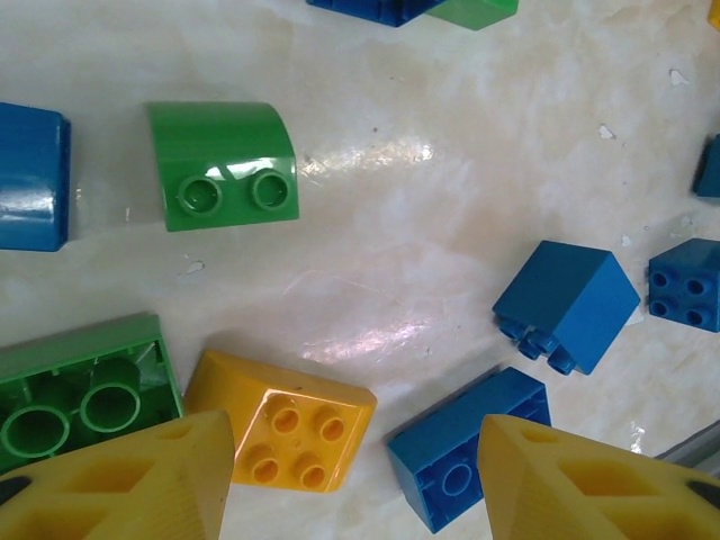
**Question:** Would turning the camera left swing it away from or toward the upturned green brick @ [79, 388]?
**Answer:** toward

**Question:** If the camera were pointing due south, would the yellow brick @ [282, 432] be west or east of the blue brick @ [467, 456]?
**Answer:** east

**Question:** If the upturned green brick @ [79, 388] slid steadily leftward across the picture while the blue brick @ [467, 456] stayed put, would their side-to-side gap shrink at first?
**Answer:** no

